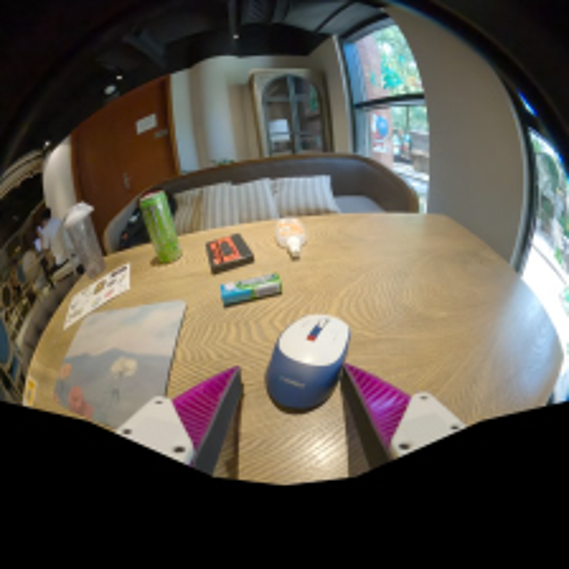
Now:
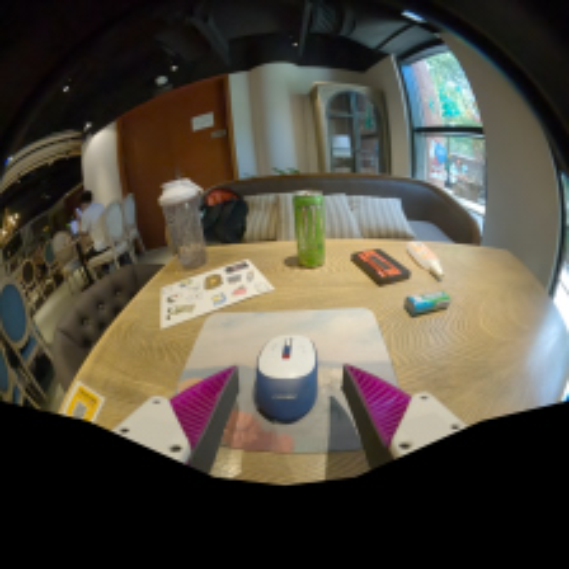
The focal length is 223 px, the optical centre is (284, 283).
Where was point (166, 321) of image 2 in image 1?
[66, 323]
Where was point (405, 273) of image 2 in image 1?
[247, 257]
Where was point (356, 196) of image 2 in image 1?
[281, 179]
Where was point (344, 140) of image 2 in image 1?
[282, 125]
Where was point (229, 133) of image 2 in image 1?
[171, 131]
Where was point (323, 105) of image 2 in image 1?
[260, 92]
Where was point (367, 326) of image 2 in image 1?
[172, 319]
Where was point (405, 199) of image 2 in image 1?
[334, 175]
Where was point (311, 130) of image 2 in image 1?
[250, 118]
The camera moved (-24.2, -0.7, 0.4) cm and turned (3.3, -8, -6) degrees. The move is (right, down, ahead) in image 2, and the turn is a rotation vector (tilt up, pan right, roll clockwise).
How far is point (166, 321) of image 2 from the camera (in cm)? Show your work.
Same point in image 1: (66, 323)
Lens distortion: too large to triangulate
Depth by eye ≈ 34.9 cm
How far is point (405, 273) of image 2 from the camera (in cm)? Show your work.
Same point in image 1: (247, 257)
Lens distortion: too large to triangulate
Depth by eye ≈ 38.4 cm
